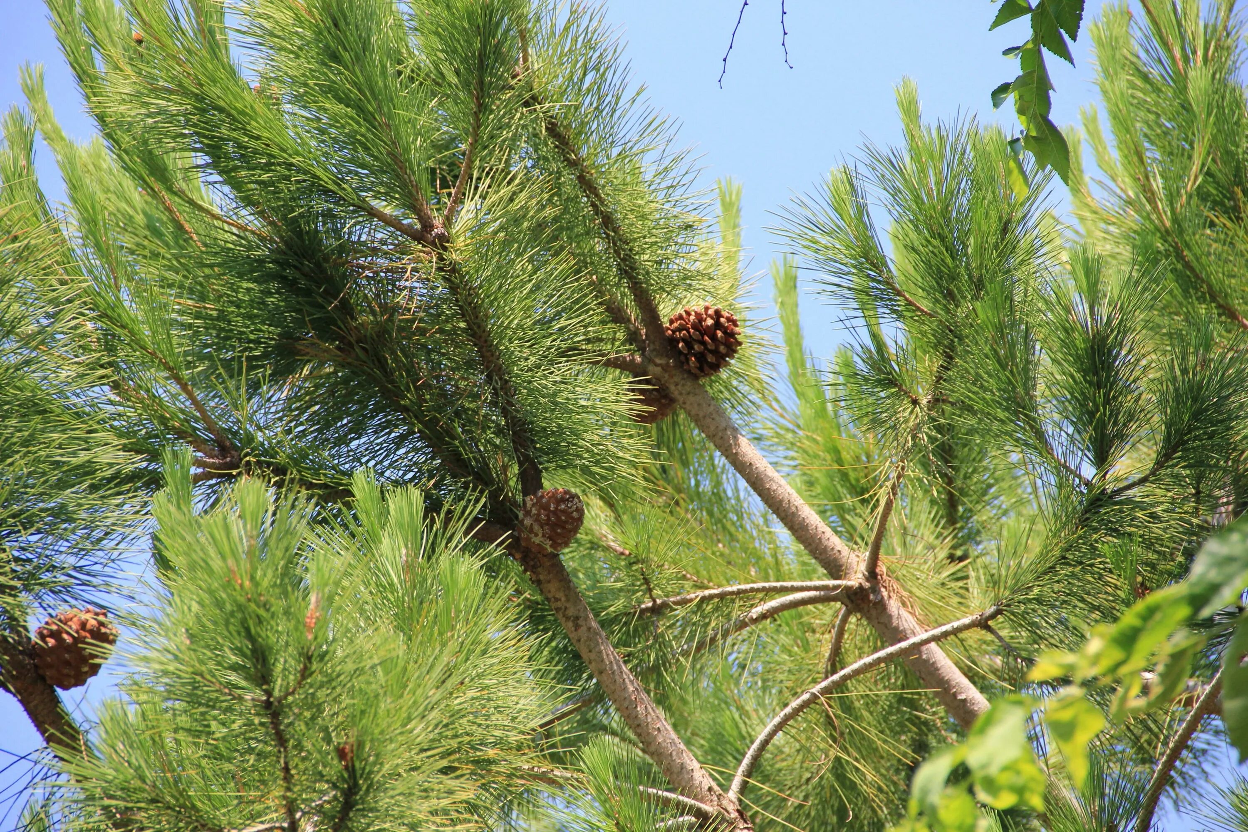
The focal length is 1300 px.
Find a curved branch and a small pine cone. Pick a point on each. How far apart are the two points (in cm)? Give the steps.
Curved branch: pixel (840, 681), depth ≈ 144.4 cm
Small pine cone: pixel (73, 646), depth ≈ 117.4 cm
Difference across the image ≈ 74.1 cm
Depth difference = 144.4 − 117.4 = 27.0 cm
Straight-line distance = √(difference across the image² + depth difference²) = √(74.1² + 27.0²) = 78.9 cm
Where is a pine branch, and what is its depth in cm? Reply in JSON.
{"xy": [753, 458], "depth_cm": 158.4}
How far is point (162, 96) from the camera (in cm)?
119.6
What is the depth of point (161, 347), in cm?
125.2
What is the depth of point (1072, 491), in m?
1.316
